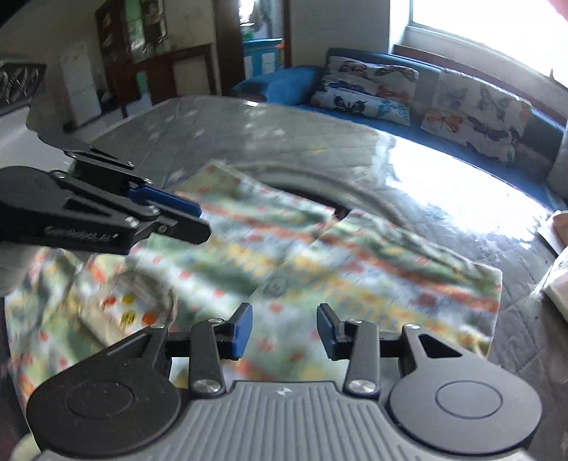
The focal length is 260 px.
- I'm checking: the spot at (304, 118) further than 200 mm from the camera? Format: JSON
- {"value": true}
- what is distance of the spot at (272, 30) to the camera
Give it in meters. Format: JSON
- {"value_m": 3.058}
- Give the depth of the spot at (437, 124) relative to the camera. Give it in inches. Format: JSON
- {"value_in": 48.0}
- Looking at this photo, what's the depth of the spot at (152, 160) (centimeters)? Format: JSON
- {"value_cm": 36.0}
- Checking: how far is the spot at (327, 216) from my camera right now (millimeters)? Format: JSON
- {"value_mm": 249}
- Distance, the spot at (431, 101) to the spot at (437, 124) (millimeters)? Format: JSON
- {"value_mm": 177}
